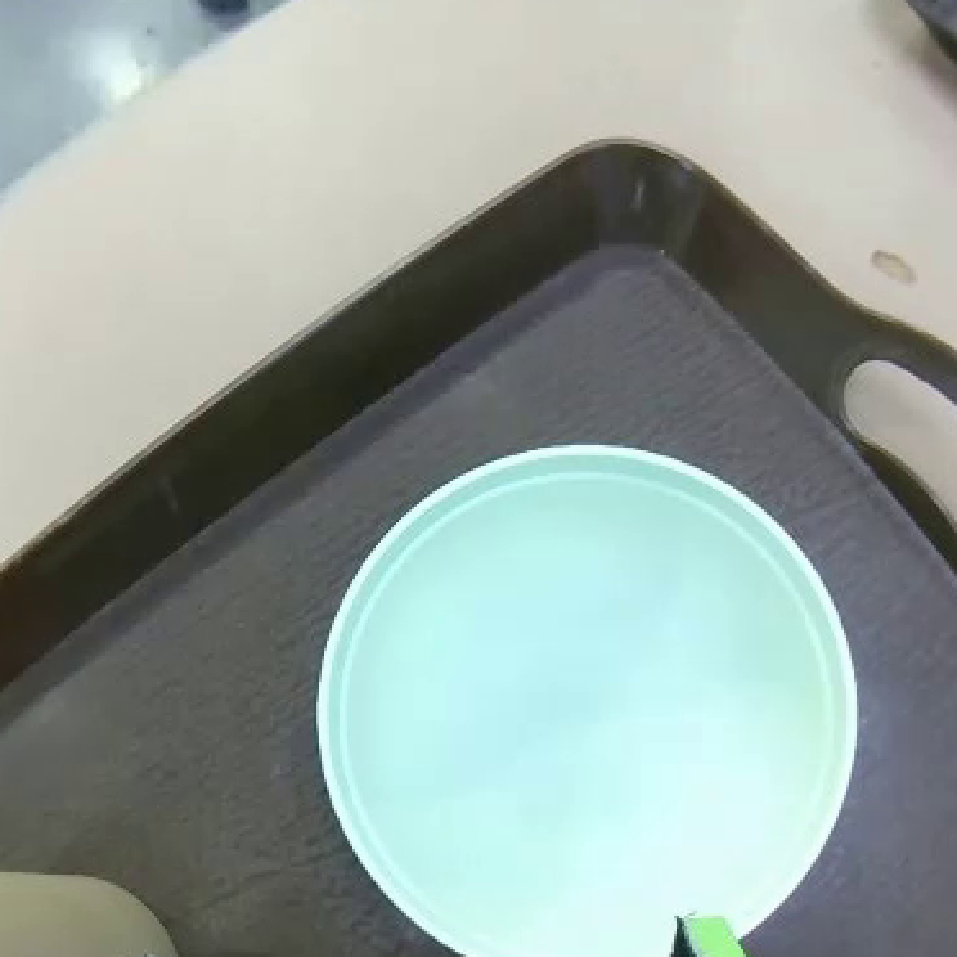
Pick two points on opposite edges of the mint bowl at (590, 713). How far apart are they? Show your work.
True size ≈ 11.3 cm
Opposite edges: (349, 837), (824, 586)
Size in pixels = √((824 - 349)² + (837 - 586)²) = 537 px
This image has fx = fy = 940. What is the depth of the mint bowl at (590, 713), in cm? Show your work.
Distance = focal length × true size / size in pixels = 940 × 11.3 / 537 = 19.8 cm
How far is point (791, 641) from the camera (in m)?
0.191
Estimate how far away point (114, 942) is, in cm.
21.2
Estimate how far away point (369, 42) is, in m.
0.306
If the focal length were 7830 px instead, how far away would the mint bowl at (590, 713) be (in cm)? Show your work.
Distance = focal length × true size / size in pixels = 7830 × 11.3 / 537 = 164.8 cm
